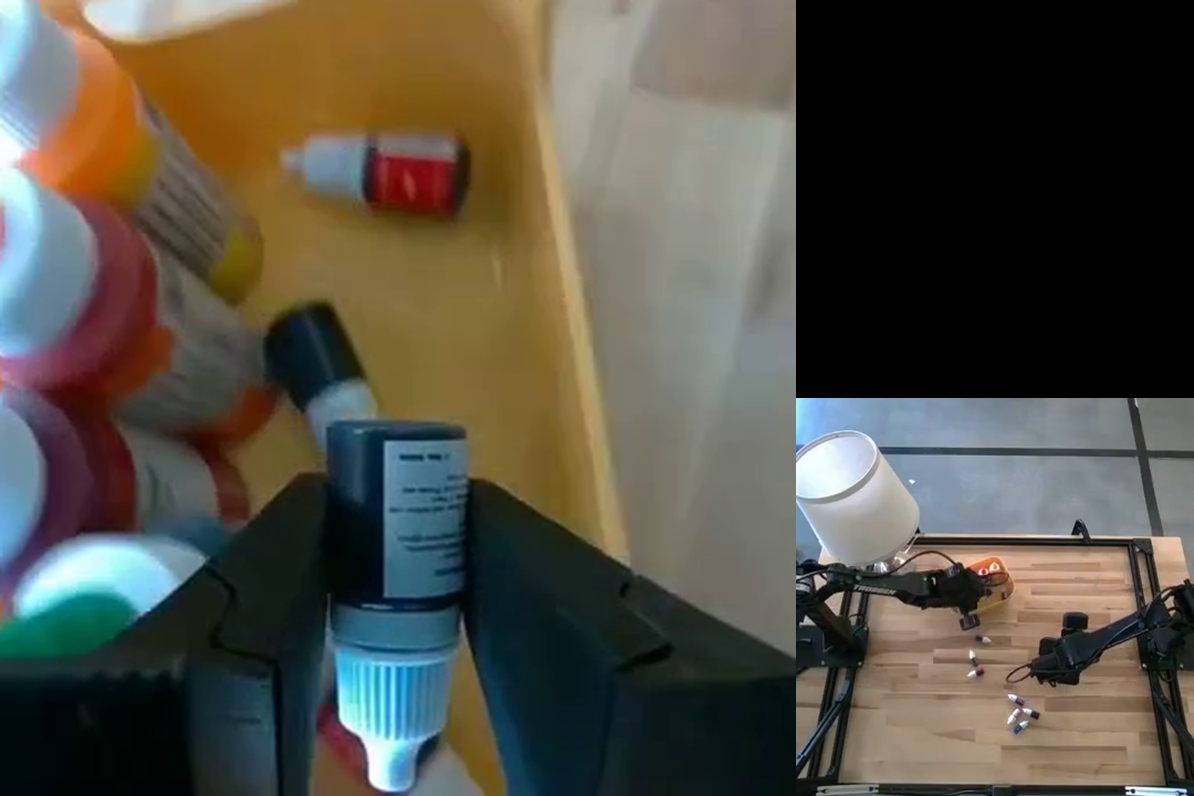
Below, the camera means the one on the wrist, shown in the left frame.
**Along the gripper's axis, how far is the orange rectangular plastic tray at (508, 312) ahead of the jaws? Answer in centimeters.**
8 cm

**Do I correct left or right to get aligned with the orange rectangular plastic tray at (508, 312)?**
right

